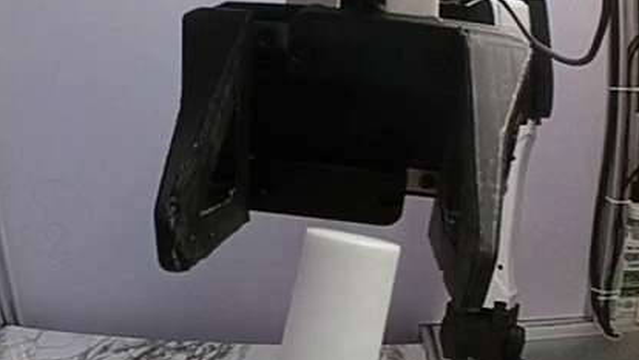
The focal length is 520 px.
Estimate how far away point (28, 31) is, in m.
0.722
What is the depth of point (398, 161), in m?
0.167
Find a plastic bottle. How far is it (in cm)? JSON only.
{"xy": [635, 268], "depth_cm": 69.9}
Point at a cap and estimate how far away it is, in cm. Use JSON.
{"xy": [340, 303], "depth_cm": 7.7}
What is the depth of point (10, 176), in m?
0.783
